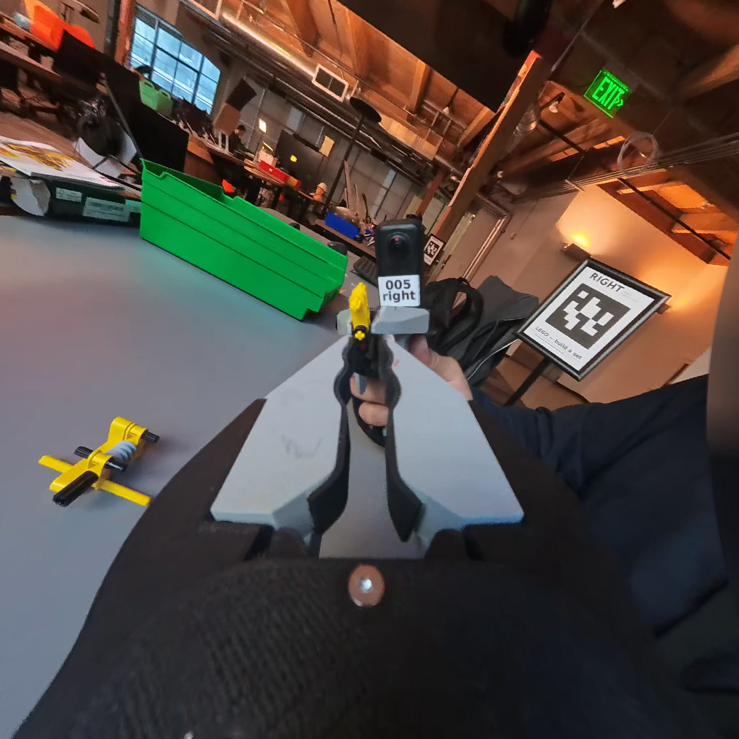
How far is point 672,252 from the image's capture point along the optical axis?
4384 millimetres

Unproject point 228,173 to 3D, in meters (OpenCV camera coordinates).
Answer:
(-1.589, -2.207, 3.482)

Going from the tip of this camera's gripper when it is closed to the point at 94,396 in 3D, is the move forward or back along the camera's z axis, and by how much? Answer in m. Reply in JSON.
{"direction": "forward", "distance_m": 0.053}

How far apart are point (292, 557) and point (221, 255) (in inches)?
19.27

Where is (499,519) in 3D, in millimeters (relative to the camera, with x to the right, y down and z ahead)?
(27, 31, 64)

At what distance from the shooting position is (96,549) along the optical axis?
0.464 feet

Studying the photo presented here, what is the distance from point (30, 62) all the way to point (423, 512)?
2.286 meters

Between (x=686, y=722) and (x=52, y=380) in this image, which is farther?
(x=52, y=380)

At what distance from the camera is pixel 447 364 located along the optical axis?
26.2 cm

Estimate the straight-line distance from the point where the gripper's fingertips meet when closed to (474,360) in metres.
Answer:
1.111

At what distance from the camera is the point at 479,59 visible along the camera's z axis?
10.282ft

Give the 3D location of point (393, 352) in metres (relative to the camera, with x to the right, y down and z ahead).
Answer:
(0.009, -0.007, 0.119)

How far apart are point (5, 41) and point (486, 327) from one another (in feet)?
18.605

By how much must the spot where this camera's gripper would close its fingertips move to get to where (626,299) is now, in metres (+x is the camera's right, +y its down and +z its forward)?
(0.725, -0.183, 0.721)

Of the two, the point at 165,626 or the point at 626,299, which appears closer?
the point at 165,626

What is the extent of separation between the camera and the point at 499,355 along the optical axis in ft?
3.995

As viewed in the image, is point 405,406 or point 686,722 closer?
point 686,722

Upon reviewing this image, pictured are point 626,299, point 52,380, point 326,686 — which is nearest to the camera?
point 326,686

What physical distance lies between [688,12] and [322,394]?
14.496 feet

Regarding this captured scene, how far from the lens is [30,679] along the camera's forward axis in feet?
0.344

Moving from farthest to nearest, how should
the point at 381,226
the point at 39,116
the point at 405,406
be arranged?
the point at 39,116 → the point at 381,226 → the point at 405,406

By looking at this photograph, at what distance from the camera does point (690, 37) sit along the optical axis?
8.419 ft

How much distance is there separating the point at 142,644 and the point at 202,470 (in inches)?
1.33

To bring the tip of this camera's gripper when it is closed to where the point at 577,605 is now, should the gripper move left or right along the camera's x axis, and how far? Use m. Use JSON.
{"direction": "right", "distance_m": 0.035}

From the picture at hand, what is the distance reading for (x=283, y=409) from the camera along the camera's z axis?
0.091m

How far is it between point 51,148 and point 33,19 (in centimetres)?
548.0

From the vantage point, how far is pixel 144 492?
171mm
